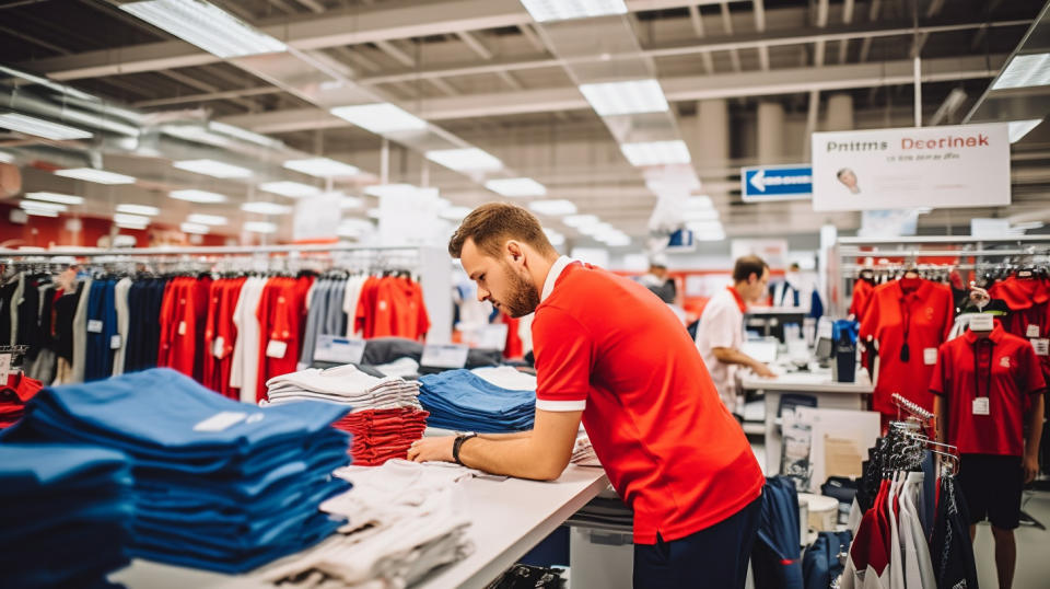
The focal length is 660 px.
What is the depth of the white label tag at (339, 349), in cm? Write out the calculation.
Endpoints: (314, 347), (364, 352)
Real span ≈ 27.4 cm
Span in pixels = √((364 - 314)² + (352 - 347)²) = 50 px
Depth = focal length × real span / span in pixels = 660 × 27.4 / 50 = 361.7 cm
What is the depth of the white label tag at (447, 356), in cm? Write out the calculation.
Endpoints: (421, 355), (468, 356)
Real span ≈ 24.6 cm
Span in pixels = √((468 - 421)² + (356 - 355)²) = 47 px
Depth = focal length × real span / span in pixels = 660 × 24.6 / 47 = 345.4 cm
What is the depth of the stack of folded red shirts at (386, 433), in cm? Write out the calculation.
Endpoints: (334, 426), (426, 421)
Real span ≈ 26.1 cm
Span in pixels = √((426 - 334)² + (426 - 421)²) = 92 px
Depth = focal length × real span / span in pixels = 660 × 26.1 / 92 = 187.2 cm
